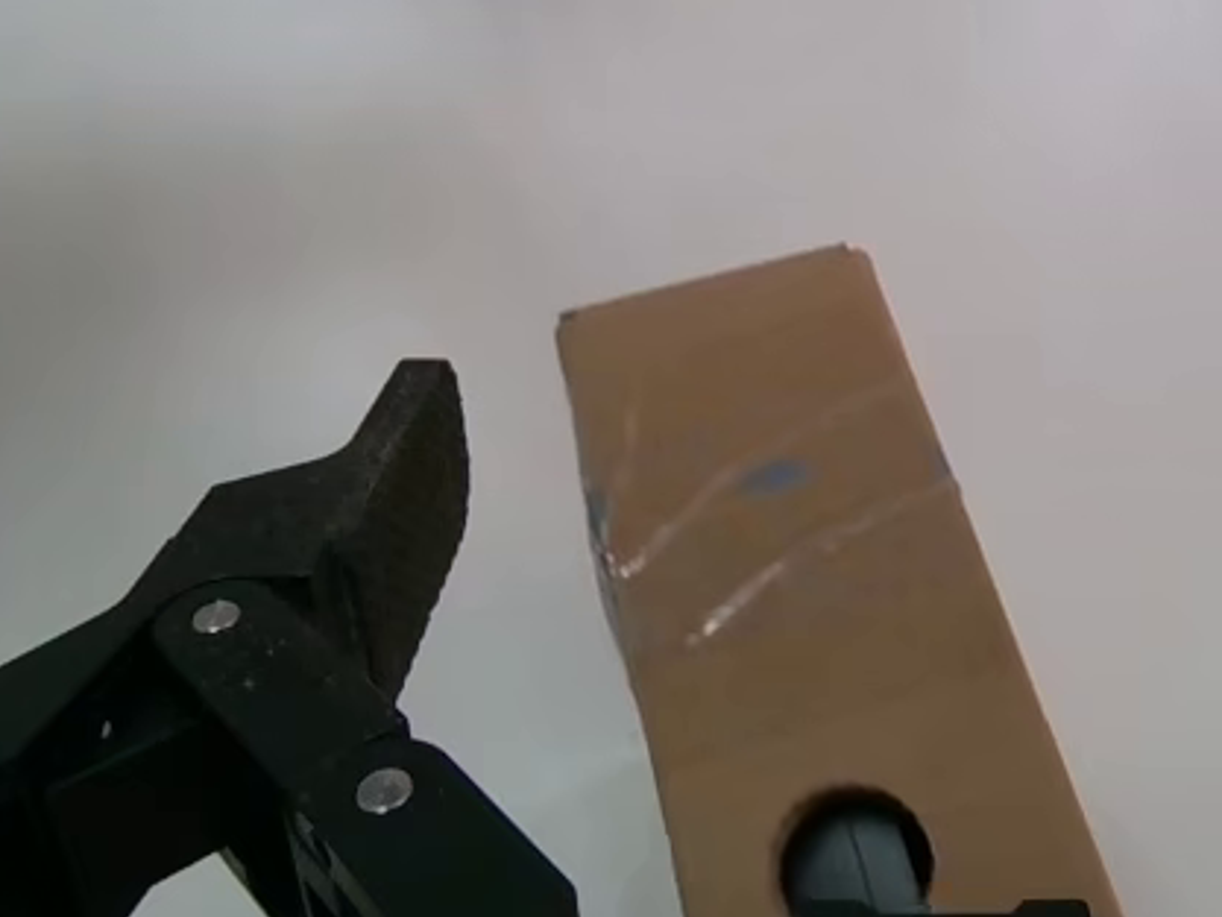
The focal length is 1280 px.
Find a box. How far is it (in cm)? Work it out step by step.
Pixel: (827, 672)
Opposite edges: (630, 673), (990, 581)
Apparent size = √((990 − 630)² + (673 − 581)²) = 372 px
True size ≈ 4.9 cm
Distance = focal length × true size / apparent size = 1280 × 4.9 / 372 = 16.9 cm
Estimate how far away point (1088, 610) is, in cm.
41.8
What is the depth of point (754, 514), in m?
0.178
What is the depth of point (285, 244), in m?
0.509
